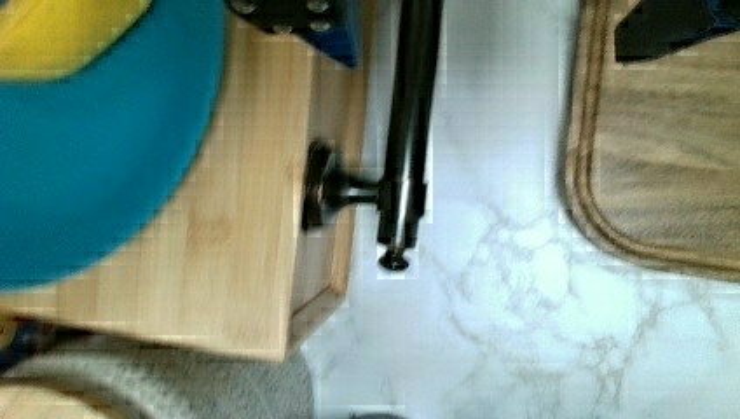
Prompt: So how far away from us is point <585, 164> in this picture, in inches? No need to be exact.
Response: Roughly 13 in

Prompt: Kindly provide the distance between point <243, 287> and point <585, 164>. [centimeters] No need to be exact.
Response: Roughly 21 cm

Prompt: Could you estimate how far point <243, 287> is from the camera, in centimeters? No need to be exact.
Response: Roughly 25 cm

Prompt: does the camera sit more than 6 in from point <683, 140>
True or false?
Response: True

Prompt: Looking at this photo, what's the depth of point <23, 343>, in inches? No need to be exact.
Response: Roughly 14 in

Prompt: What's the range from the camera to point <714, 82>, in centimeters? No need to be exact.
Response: Roughly 31 cm

